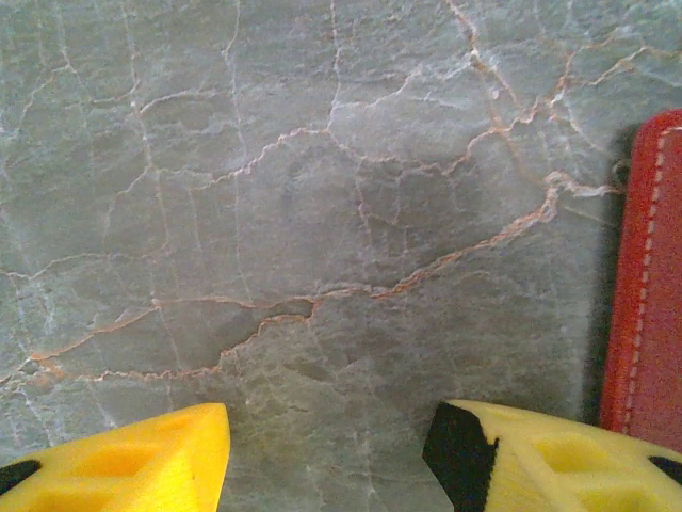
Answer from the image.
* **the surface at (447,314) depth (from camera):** 8.7 centimetres
